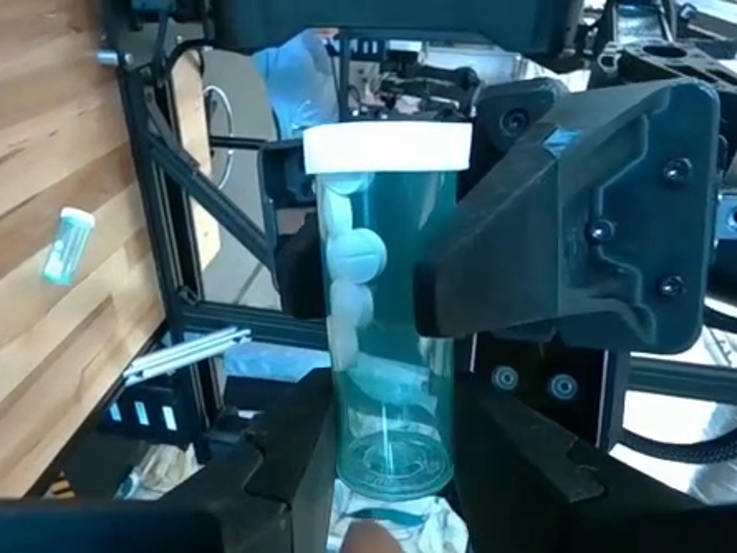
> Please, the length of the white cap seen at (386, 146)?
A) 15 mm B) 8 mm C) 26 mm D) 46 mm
C
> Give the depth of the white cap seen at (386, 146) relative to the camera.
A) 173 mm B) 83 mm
B
